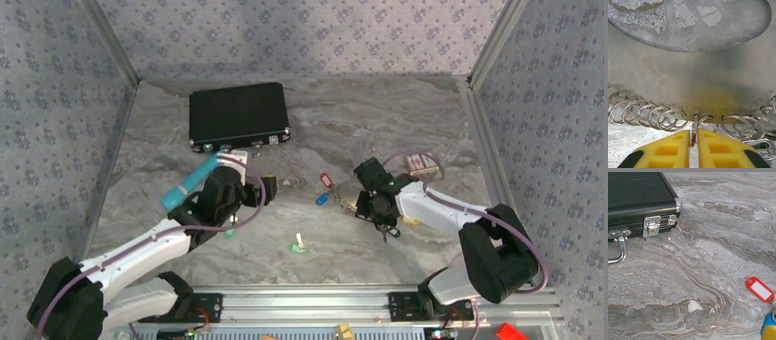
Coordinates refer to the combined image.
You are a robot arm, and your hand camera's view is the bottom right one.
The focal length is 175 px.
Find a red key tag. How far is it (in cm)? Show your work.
Position in the image: (759, 290)
Opposite edges: (747, 279), (773, 301)
Size in the image = √((773 − 747)² + (301 − 279)²) = 34 px
Physical size ≈ 5.2 cm
Distance from the camera = focal length × physical size ÷ size in the image = 175 × 5.2 ÷ 34 = 26.8 cm
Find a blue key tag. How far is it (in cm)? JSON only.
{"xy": [768, 319], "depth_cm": 25.9}
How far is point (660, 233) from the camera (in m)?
0.31
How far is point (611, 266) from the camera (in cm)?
25.7
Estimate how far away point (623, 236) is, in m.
0.26
